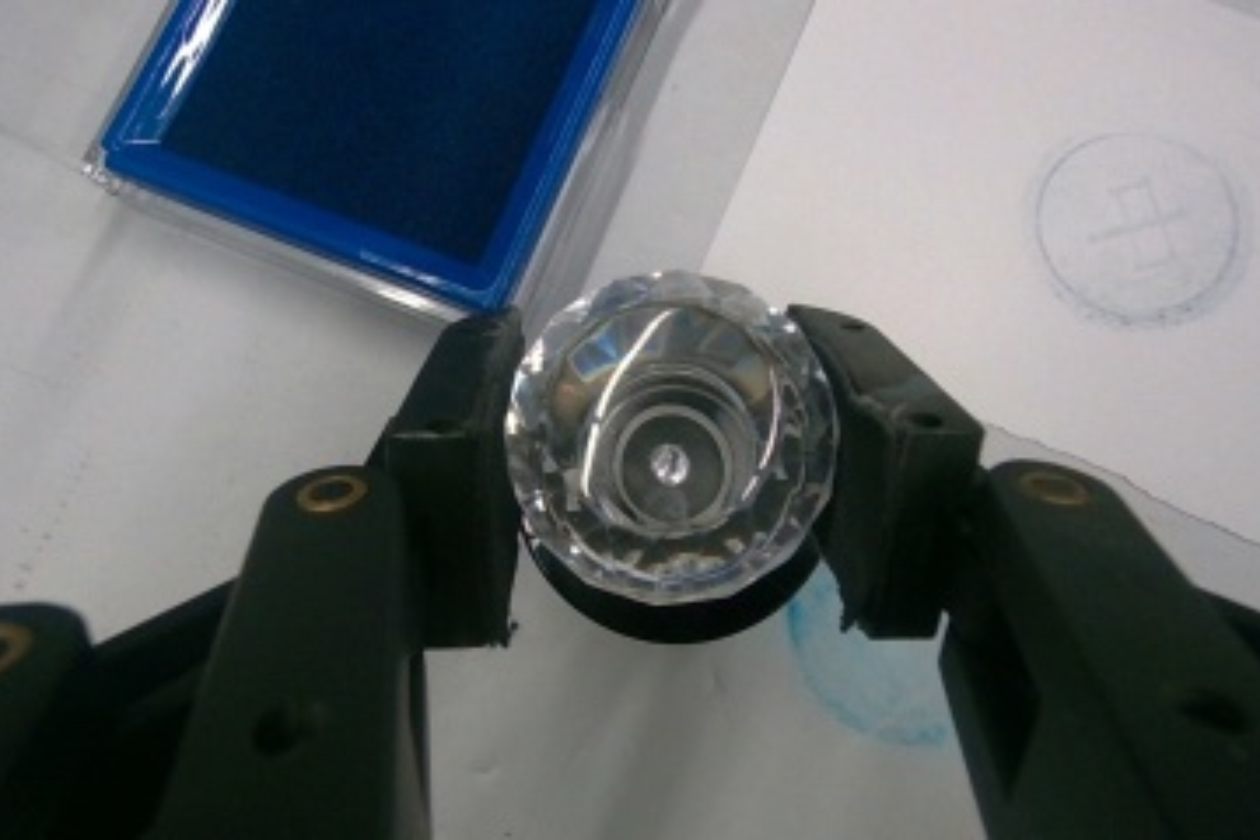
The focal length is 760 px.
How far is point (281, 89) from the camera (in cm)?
14.3
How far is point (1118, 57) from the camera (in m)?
0.155
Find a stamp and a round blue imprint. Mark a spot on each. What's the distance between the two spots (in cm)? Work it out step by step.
Stamp: at (1139, 225), depth: about 14.9 cm
Round blue imprint: at (873, 680), depth: about 13.7 cm
Offset in the image plane: about 10.3 cm
Depth offset = 14.9 - 13.7 = 1.2 cm
Distance = sqrt(offset in the image plane^2 + depth offset^2) = sqrt(10.3^2 + 1.2^2) = 10.4 cm
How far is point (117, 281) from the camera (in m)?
0.153
